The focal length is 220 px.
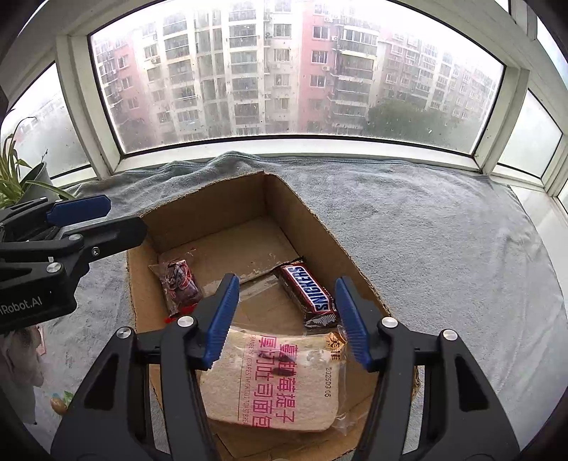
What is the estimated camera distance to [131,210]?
280 mm

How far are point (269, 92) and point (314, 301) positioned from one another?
1.017 ft

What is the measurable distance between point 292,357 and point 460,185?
0.446 meters

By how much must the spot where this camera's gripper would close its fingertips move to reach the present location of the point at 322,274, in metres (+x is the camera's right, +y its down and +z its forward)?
(0.034, 0.011, 0.072)

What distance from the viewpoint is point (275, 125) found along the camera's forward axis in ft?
1.153

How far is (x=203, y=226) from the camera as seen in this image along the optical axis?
238mm

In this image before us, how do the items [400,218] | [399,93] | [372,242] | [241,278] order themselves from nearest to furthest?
[241,278], [372,242], [400,218], [399,93]

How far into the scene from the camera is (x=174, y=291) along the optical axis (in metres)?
0.168

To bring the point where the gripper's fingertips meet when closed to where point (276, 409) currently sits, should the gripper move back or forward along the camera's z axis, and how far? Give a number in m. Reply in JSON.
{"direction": "back", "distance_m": 0.024}

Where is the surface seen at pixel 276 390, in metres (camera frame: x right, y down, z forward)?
(-0.006, 0.110, 0.115)

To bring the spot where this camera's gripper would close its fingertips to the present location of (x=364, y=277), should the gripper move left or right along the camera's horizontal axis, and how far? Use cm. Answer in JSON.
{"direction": "right", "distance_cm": 5.9}

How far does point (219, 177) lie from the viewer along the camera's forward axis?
0.328 metres

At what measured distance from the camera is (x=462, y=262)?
0.226 meters

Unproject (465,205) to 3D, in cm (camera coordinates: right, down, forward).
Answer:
(33.2, -3.5, 30.2)

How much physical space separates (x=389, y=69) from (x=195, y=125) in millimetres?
351

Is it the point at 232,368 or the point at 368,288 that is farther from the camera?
the point at 368,288

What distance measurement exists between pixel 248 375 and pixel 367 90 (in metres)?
0.413

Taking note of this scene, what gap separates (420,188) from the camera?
0.321 meters

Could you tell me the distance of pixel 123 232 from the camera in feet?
0.307

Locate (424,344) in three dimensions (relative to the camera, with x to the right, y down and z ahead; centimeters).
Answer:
(5.4, 4.7, 6.3)

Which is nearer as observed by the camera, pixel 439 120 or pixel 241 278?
pixel 241 278

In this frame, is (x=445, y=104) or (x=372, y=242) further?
(x=445, y=104)

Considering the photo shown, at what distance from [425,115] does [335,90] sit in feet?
0.649

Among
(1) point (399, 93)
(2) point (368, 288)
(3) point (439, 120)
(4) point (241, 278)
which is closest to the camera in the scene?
(2) point (368, 288)

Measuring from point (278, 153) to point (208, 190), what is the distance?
169 millimetres

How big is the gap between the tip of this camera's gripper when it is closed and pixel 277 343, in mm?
51

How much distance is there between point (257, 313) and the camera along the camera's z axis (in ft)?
0.632
